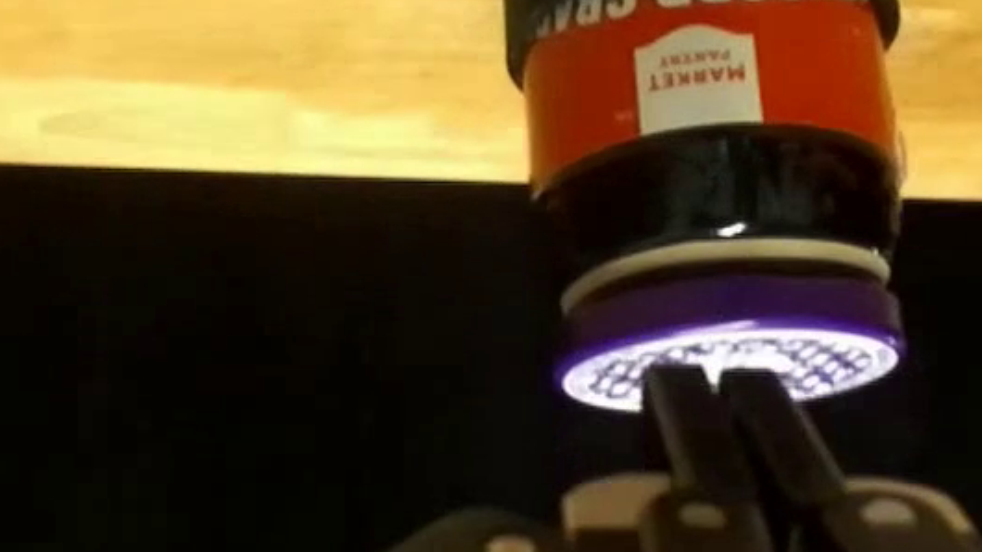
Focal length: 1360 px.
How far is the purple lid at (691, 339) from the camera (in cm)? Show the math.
Actual size ≈ 5.9 cm
Edges: (564, 348), (898, 326)
Apparent size = √((898 − 564)² + (348 − 326)²) = 335 px
Depth = focal length × actual size ÷ apparent size = 1360 × 5.9 ÷ 335 = 24.0 cm
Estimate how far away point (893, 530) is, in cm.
12.7
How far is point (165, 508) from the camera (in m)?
0.676
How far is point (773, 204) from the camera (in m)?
0.232
